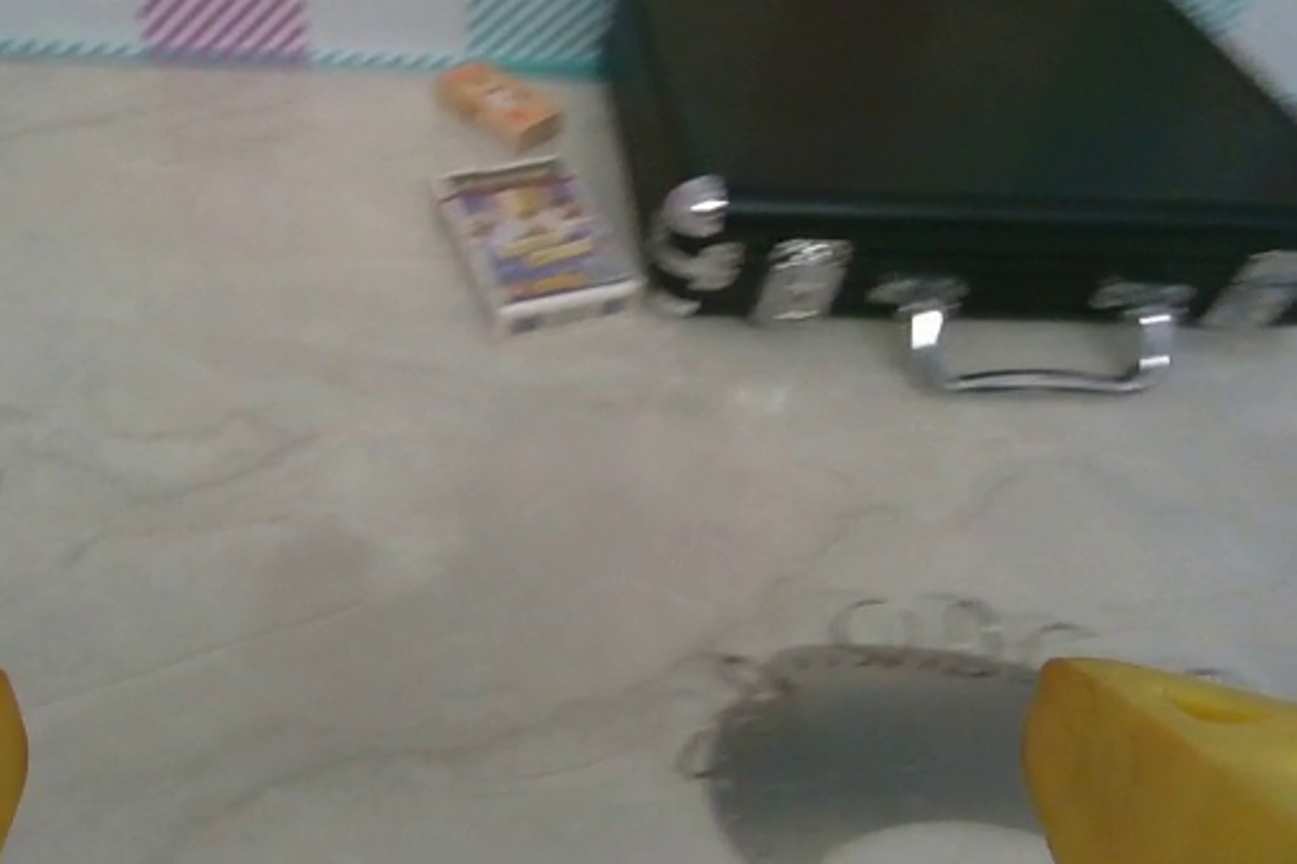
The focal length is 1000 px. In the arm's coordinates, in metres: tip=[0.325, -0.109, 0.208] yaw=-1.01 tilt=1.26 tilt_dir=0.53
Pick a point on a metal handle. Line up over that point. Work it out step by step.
Metal handle: pixel (926, 314)
Spot straight below the gripper: below the image
Gap right in the image ~ 0.174 m
Gap up in the image ~ 0.243 m
Image right, in the arm's axes = (cos(yaw), sin(yaw)) = (cos(-1.01), sin(-1.01)) = (0.532, -0.847)
Image up, in the arm's axes = (-sin(yaw), cos(yaw)) = (0.847, 0.532)
Move = gap right * image right + gap up * image up = 0.174 * (0.532, -0.847) + 0.243 * (0.847, 0.532) = (0.298, -0.018) m
Goal = tip + move = (0.325, -0.109) + (0.298, -0.018) = (0.623, -0.127) m
Length of the move = sqrt(0.298**2 + (-0.018)**2) = 0.299 m
Lined up to begin with (within 0.02 m)? 0.299 >= 0.02, so no
